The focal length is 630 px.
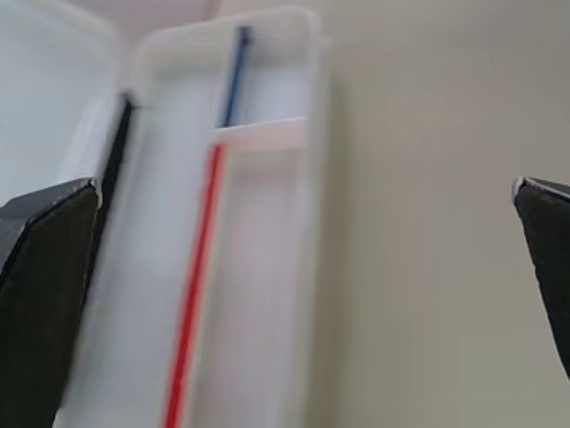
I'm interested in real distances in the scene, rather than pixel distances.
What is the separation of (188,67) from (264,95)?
0.044m

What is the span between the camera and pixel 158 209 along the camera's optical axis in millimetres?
248

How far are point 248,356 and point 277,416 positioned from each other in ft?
0.073

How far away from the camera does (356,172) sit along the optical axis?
0.237 meters

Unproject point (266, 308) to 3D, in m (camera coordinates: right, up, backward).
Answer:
(-0.007, -0.032, -0.218)

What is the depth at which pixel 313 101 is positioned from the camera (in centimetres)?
25.3

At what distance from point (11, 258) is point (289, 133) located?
0.607ft

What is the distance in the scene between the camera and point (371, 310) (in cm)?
21.0

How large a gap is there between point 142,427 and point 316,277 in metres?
0.076

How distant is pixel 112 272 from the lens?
0.782 ft

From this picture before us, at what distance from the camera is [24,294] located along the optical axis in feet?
0.237

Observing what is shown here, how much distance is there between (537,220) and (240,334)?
13.4cm

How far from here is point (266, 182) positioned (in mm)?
243

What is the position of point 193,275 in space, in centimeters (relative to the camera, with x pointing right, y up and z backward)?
(-3.4, -2.2, -23.0)

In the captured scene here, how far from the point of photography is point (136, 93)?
0.280 metres

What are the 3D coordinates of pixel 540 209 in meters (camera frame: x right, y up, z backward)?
(0.040, 0.001, -0.099)

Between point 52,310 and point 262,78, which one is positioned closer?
point 52,310

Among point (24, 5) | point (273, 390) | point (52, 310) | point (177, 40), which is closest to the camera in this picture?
point (52, 310)

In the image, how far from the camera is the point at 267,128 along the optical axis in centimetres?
25.0

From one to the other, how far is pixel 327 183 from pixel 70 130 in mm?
108

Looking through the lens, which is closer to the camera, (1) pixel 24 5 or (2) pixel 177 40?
(1) pixel 24 5

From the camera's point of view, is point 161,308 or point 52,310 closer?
point 52,310

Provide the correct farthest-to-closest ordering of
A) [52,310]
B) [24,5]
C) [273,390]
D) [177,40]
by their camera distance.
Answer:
1. [177,40]
2. [24,5]
3. [273,390]
4. [52,310]
